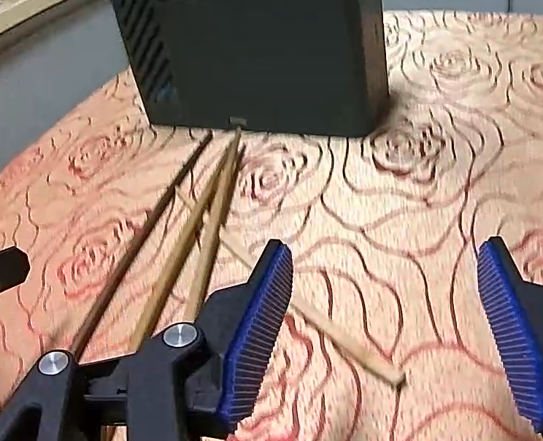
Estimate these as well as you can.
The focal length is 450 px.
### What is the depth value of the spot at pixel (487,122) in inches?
The z-distance from the camera to the spot at pixel (487,122) is 11.5 inches.

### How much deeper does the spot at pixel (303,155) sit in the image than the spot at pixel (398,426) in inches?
The front-to-back separation from the spot at pixel (398,426) back to the spot at pixel (303,155) is 5.9 inches.

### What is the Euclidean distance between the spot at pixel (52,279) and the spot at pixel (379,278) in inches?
The vector from the spot at pixel (52,279) to the spot at pixel (379,278) has a length of 8.0 inches.

